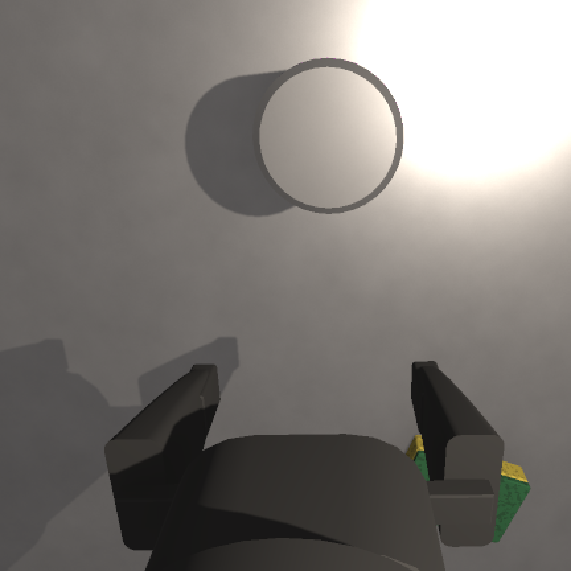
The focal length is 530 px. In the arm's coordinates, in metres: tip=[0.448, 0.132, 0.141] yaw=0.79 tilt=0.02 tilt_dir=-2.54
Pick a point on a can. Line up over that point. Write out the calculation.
Can: at (328, 135)
Going straight down, the gripper lands at: (333, 228)
Gap right in the image ≈ 0.002 m
Gap up in the image ≈ 0.076 m
Image right, in the arm's axes = (cos(yaw), sin(yaw)) = (cos(0.79), sin(0.79)) = (0.704, 0.710)
Image up, in the arm's axes = (-sin(yaw), cos(yaw)) = (-0.710, 0.704)
Move = gap right × image right + gap up × image up = 0.002 × (0.704, 0.710) + 0.076 × (-0.710, 0.704) = (-0.053, 0.055) m
Target = tip + move = (0.448, 0.132) + (-0.053, 0.055) = (0.395, 0.187) m
Length of the move = √((-0.053)² + 0.055²) = 0.076 m
Lined up already (within 0.02 m)? 0.076 ≥ 0.02, so no
